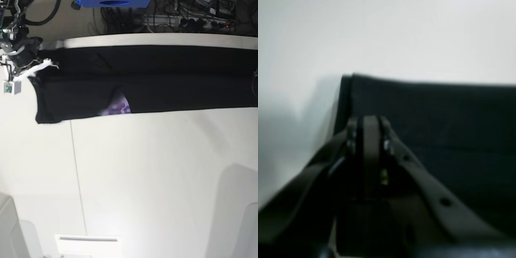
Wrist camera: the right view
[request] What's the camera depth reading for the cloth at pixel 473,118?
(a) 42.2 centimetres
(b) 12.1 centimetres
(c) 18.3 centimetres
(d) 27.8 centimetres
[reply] (c) 18.3 centimetres
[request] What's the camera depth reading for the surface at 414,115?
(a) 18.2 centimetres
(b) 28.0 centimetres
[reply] (a) 18.2 centimetres
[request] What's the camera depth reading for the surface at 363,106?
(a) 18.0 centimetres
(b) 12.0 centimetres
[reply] (a) 18.0 centimetres
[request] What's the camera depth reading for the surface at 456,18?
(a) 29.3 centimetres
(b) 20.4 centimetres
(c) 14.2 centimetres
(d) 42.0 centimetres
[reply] (b) 20.4 centimetres
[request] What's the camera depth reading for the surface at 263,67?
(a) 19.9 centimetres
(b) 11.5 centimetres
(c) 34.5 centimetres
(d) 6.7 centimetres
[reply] (a) 19.9 centimetres
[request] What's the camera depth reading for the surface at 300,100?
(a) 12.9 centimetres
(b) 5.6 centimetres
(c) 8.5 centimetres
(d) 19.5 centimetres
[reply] (d) 19.5 centimetres
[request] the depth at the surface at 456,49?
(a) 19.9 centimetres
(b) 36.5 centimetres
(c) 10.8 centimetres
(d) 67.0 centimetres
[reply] (a) 19.9 centimetres
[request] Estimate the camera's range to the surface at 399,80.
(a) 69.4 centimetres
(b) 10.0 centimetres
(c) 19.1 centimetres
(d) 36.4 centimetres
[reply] (c) 19.1 centimetres
